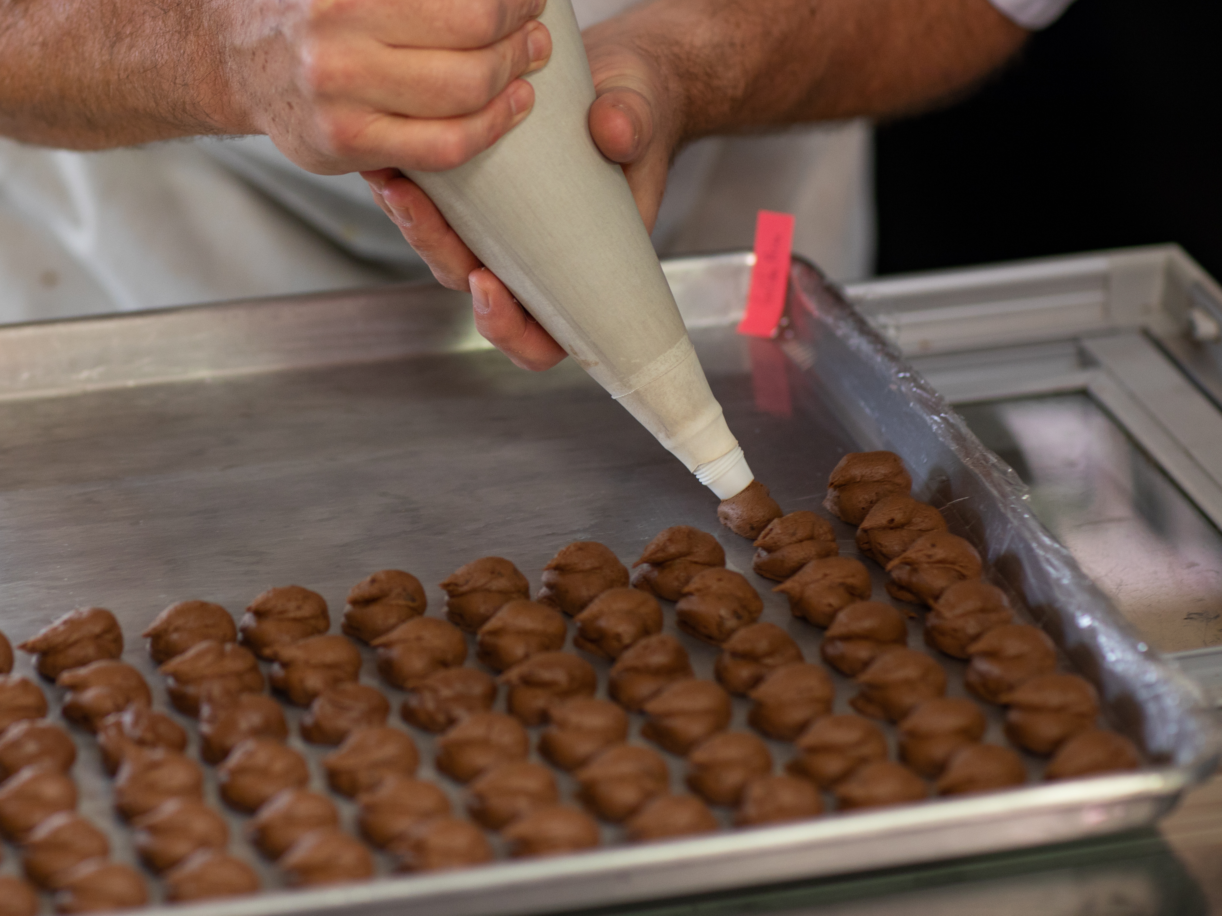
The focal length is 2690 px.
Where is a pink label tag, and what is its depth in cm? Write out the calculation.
Position in the image: (769, 273)
Edge pixels: (759, 335), (778, 211)
Apparent size = sqrt((778 - 759)**2 + (335 - 211)**2) = 125 px
True size ~ 5.0 cm
Depth = focal length * true size / apparent size = 2690 * 5.0 / 125 = 107.6 cm
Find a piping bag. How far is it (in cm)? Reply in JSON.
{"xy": [545, 155], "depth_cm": 89.8}
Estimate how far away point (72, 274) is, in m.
1.26
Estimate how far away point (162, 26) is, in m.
0.98
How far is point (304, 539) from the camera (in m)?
0.94
